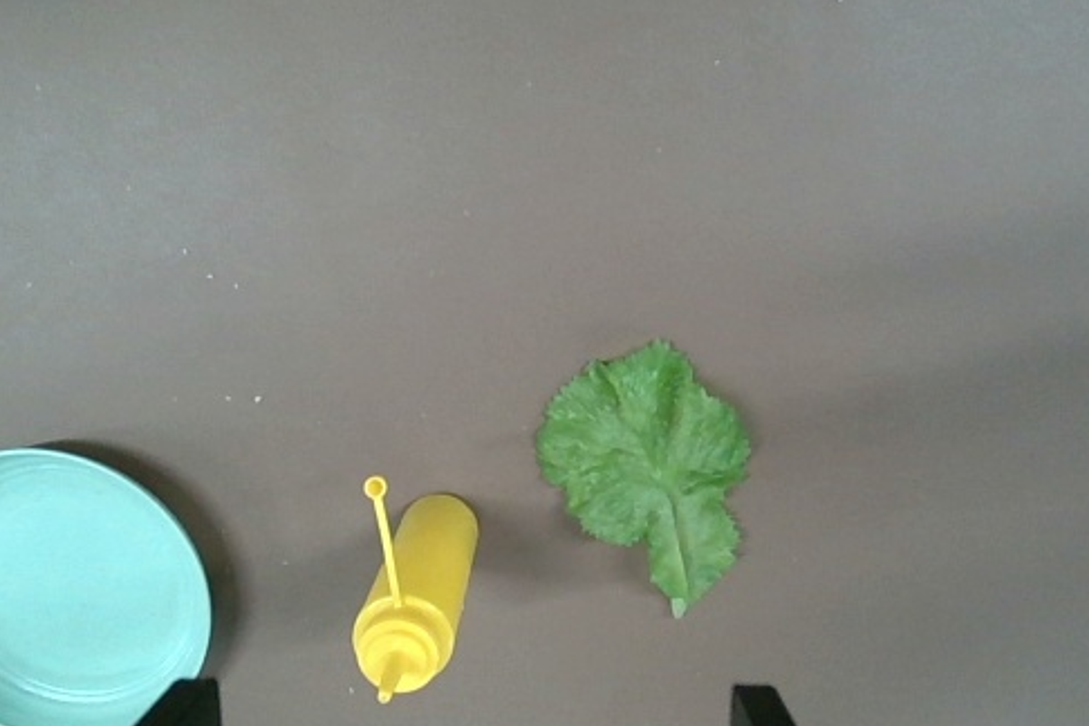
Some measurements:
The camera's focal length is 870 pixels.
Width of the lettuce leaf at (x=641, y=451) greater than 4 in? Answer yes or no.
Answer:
Yes
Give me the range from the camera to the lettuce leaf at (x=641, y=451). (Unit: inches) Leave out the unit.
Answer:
20
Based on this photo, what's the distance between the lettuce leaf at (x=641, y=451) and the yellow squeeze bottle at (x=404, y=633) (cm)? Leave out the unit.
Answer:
19
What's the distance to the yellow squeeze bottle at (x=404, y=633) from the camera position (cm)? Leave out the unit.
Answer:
39
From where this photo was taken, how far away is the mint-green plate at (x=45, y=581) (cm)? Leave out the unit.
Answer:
55
